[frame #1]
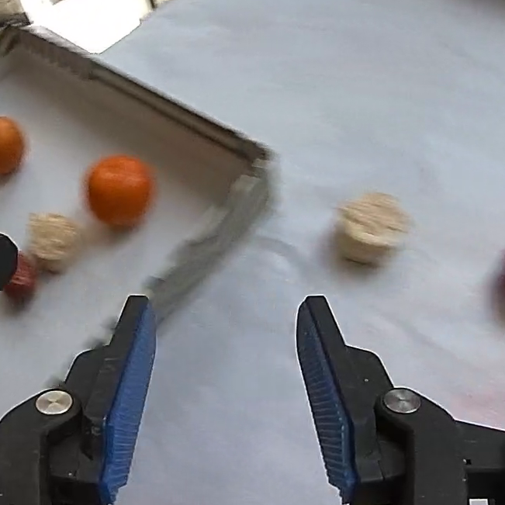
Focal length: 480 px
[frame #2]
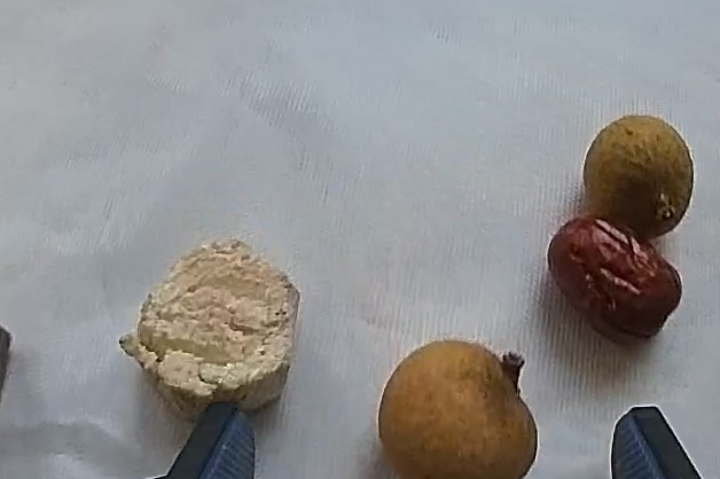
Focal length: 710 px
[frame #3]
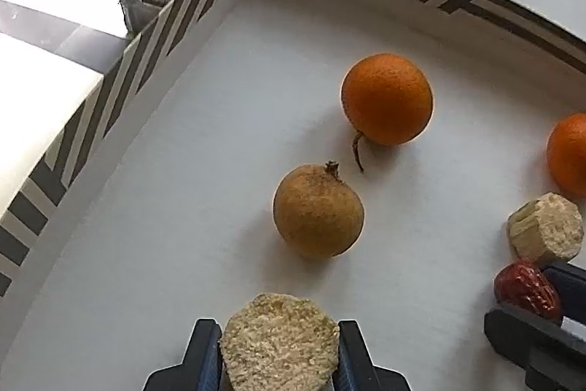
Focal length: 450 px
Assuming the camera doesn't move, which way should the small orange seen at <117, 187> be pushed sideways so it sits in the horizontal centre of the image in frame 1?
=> right
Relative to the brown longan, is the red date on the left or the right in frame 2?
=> right
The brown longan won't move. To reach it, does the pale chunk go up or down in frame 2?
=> down
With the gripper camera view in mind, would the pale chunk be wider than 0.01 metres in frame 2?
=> yes
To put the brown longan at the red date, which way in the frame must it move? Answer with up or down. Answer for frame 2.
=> up
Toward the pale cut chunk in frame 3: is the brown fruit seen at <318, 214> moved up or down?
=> down
